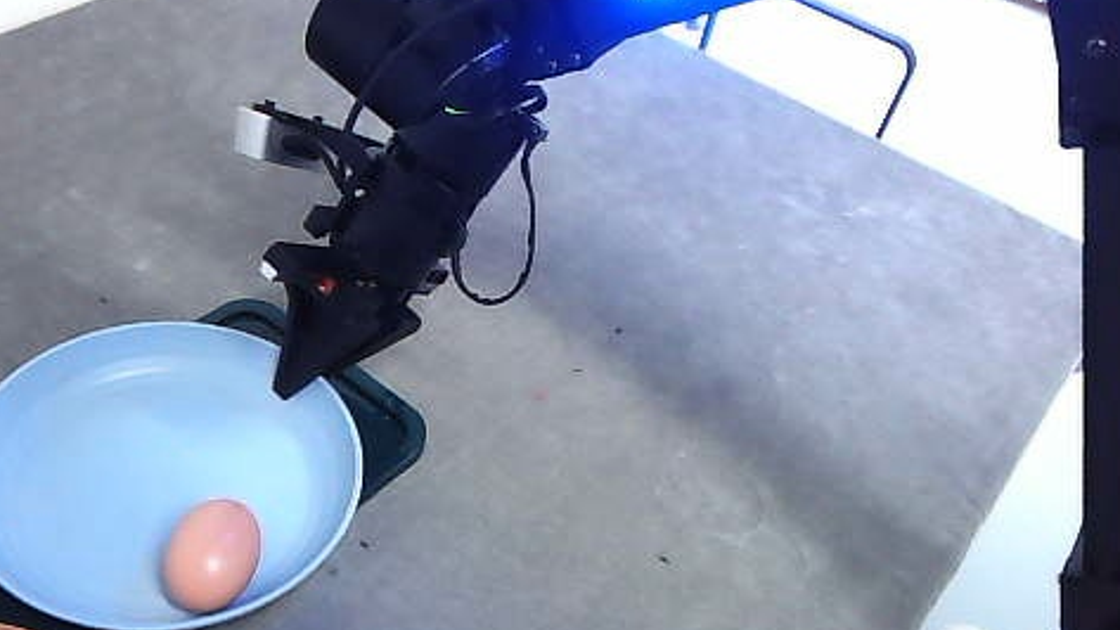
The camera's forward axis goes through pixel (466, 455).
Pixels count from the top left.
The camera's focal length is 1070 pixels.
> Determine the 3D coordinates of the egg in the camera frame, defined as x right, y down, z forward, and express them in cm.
(-12.5, 4.8, 53.0)
